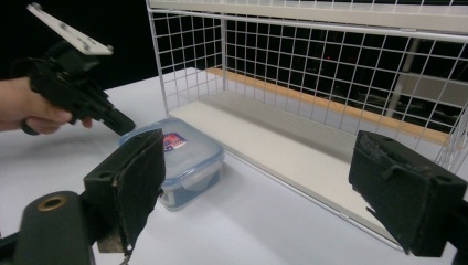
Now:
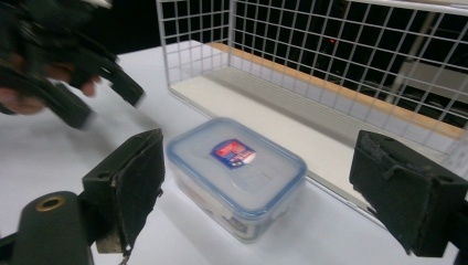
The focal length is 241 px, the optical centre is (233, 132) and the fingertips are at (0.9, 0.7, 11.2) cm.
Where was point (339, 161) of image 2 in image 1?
[330, 174]
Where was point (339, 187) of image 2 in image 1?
[330, 199]
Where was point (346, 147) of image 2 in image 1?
[337, 160]
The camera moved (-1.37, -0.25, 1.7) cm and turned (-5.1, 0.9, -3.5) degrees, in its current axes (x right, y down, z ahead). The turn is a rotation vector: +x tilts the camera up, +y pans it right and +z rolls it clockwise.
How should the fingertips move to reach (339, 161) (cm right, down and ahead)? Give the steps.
Same point in image 1: (330, 174)
Lens distortion: small
Without the rotation = (330, 174) rotated by (5.1, -0.9, 3.5) degrees = (322, 158)
Disparity in x = 322 - 339 = -17 px
Pixels from centre = 322 - 233 = 89 px
Depth = (focal length × move right - pixels from centre × move ahead) / disparity = (241 × (-1.37) - 89 × 1.7) / (-17) = (-330.17 - 151.3) / (-17) = -481.47 / (-17) = 28.3 cm
Right of the camera = (x - centre x) × depth / focal length = (339 - 233) × 28.3 / 241 = 12.4 cm
Down from the camera = (y - centre y) × depth / focal length = (161 - 132) × 28.3 / 241 = 3.4 cm
Offset = (right, down, depth) - fingertips = (12.4, 3.4, 28.3) - (0.9, 0.7, 11.2) = (11.5, 2.7, 17.1) cm
Between the fingers? no
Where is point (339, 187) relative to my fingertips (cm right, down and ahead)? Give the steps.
Same point in image 1: (330, 199)
Lens distortion: small
Without the rotation = (330, 199) rotated by (5.1, -0.9, 3.5) degrees = (320, 182)
Disparity in x = 320 - 339 = -19 px
Pixels from centre = 320 - 233 = 87 px
Depth = (focal length × move right - pixels from centre × move ahead) / disparity = (241 × (-1.37) - 87 × 1.7) / (-19) = (-330.17 - 147.9) / (-19) = -478.07 / (-19) = 25.2 cm
Right of the camera = (x - centre x) × depth / focal length = (339 - 233) × 25.2 / 241 = 11.1 cm
Down from the camera = (y - centre y) × depth / focal length = (187 - 132) × 25.2 / 241 = 5.8 cm
Offset = (right, down, depth) - fingertips = (11.1, 5.8, 25.2) - (0.9, 0.7, 11.2) = (10.2, 5.1, 14.0) cm
Between the fingers? no
